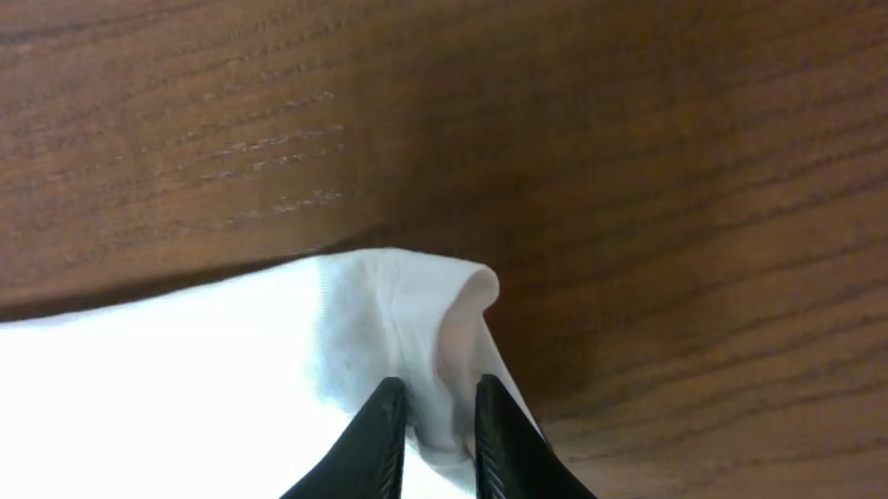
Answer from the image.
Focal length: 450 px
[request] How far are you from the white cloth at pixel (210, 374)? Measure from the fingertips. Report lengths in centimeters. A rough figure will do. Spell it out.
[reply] six centimetres
